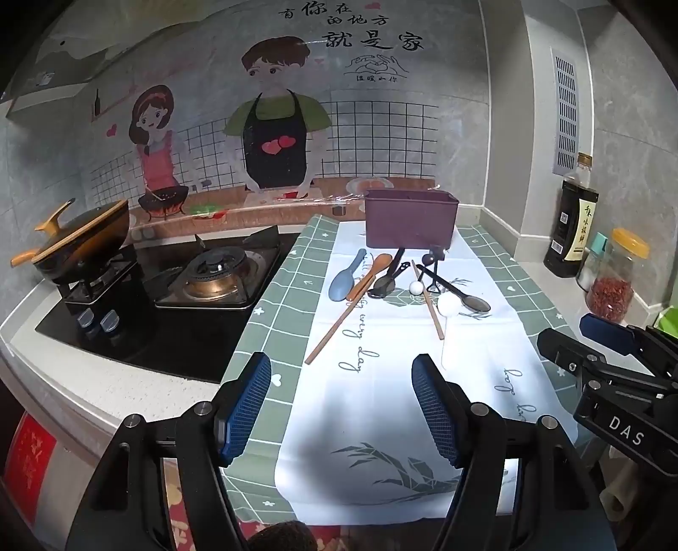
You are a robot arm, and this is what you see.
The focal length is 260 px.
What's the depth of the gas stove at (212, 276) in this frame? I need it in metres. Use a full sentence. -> The gas stove at (212, 276) appears at a camera distance of 0.388 m.
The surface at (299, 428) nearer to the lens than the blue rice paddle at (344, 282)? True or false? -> true
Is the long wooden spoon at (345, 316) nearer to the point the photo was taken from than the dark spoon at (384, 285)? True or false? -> true
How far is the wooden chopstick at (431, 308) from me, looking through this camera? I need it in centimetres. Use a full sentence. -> The estimated depth of the wooden chopstick at (431, 308) from the camera is 35.1 cm.
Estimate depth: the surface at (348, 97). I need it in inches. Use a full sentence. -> The surface at (348, 97) has a depth from the camera of 19.2 in.
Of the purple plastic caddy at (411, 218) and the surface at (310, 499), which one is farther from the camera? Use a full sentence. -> From the camera's viewpoint, the farther of the surface at (310, 499) and the purple plastic caddy at (411, 218) is the purple plastic caddy at (411, 218).
